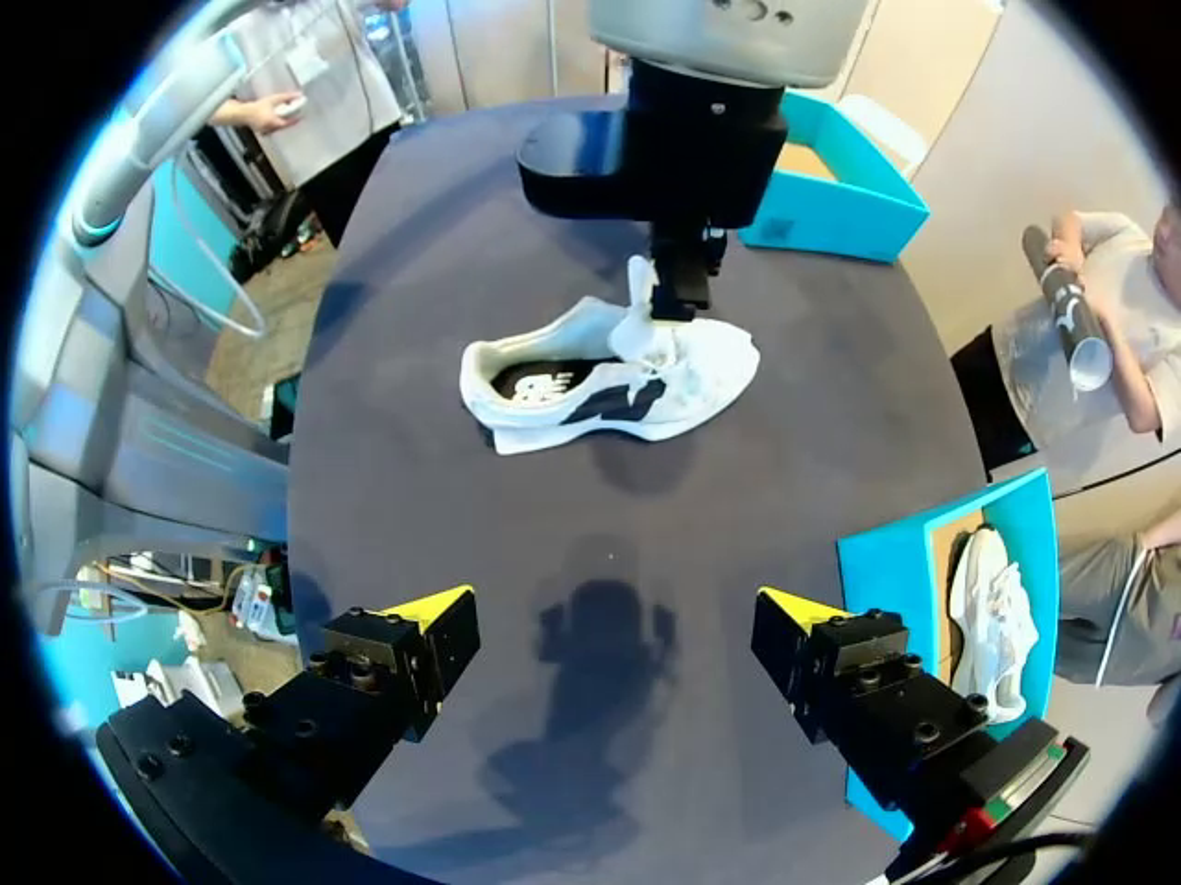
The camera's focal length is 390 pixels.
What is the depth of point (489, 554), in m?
0.36
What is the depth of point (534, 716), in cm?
31.5
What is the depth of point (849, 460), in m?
0.40
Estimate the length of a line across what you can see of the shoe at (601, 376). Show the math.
Real size ≈ 24.3 cm
Edge pixels: (492, 435), (707, 319)
Size in pixels = √((707 − 492)² + (435 − 319)²) = 244 px
